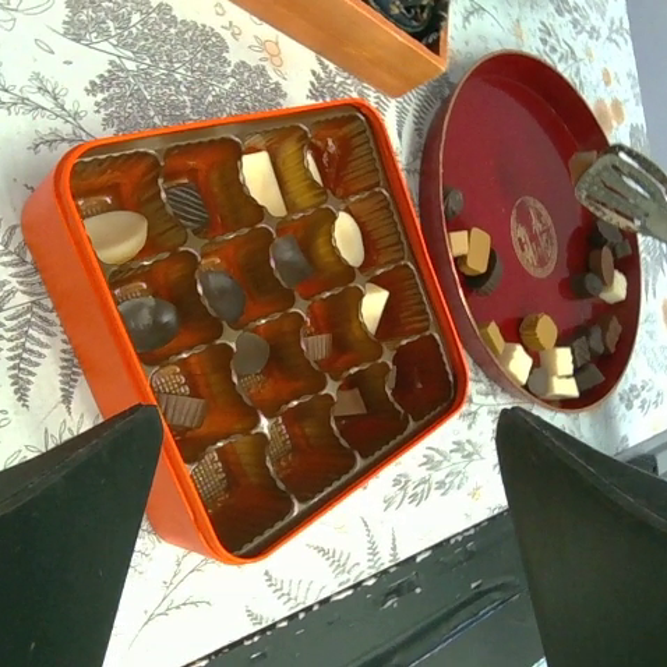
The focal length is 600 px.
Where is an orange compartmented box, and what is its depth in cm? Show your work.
Position in the image: (222, 230)
Opposite edges: (184, 125), (324, 509)
Span in the image = √((324 - 184)² + (509 - 125)²) = 409 px
True span ≈ 18.2 cm
Distance = focal length × true span / span in the image = 600 × 18.2 / 409 = 26.7 cm
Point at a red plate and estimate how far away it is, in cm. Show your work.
Position in the image: (514, 122)
Opposite edges: (478, 64), (582, 409)
Span in the image = √((582 - 478)² + (409 - 64)²) = 360 px
True span ≈ 29.3 cm
Distance = focal length × true span / span in the image = 600 × 29.3 / 360 = 48.8 cm
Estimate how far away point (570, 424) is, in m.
0.526
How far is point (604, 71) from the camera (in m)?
0.653
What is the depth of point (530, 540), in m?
0.124
